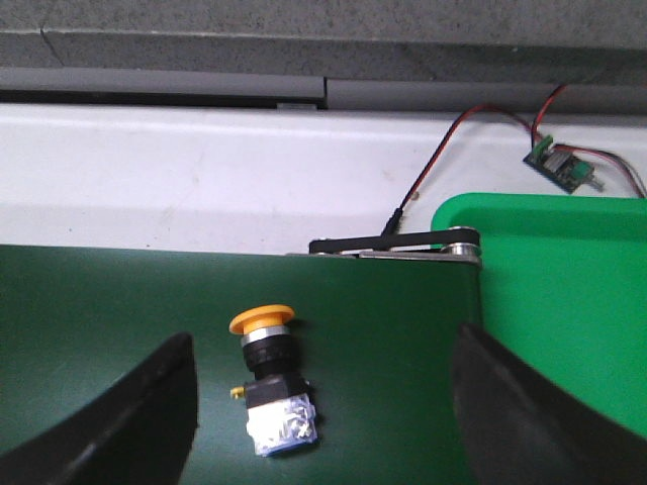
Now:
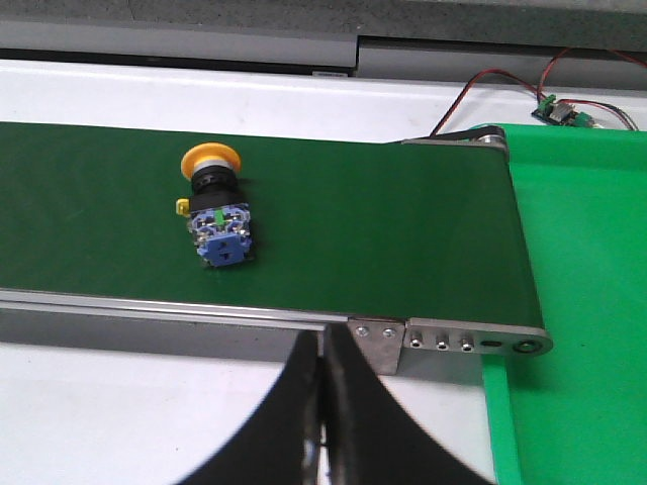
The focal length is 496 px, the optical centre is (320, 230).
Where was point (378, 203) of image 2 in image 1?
[329, 347]
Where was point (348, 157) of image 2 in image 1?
[298, 278]
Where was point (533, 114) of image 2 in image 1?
[525, 161]
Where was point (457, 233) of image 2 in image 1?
[415, 392]
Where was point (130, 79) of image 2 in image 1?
[72, 124]
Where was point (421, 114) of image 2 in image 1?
[398, 164]
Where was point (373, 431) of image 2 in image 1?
on the gripper
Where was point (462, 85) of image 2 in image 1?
[448, 120]
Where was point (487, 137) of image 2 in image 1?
[459, 246]
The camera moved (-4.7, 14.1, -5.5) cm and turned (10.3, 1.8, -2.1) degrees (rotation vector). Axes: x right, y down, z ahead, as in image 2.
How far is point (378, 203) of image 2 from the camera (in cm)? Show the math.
Match in image 1: (329, 347)
Lens distortion: small
Without the rotation = (329, 347) rotated by (-10.3, -1.8, 2.1) degrees = (307, 446)
Shift in y = 446 - 203 = 243 px
Pixels from centre = 446 - 230 = 216 px
Depth = (focal length * move down - pixels from centre * move ahead) / shift = (496 * 14.1 - 216 * (-5.5)) / 243 = (6993.6 - (-1188)) / 243 = 8181.6 / 243 = 33.7 cm
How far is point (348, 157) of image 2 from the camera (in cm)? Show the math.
Match in image 1: (298, 278)
Lens distortion: small
Without the rotation = (298, 278) rotated by (-10.3, -1.8, 2.1) degrees = (278, 370)
Shift in y = 370 - 157 = 213 px
Pixels from centre = 370 - 230 = 140 px
Depth = (focal length * move down - pixels from centre * move ahead) / shift = (496 * 14.1 - 140 * (-5.5)) / 213 = (6993.6 - (-770)) / 213 = 7763.6 / 213 = 36.4 cm
